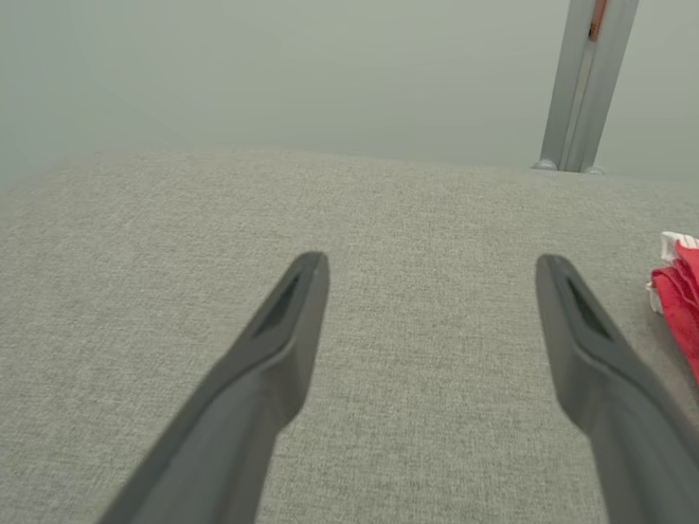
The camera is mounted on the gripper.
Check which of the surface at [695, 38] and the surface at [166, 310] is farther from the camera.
surface at [695, 38]
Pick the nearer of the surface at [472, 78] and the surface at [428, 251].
surface at [428, 251]
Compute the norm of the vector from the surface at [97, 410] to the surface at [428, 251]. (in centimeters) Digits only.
18.6
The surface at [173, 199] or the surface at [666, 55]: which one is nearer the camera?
surface at [173, 199]
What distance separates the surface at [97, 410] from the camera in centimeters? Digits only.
23.3
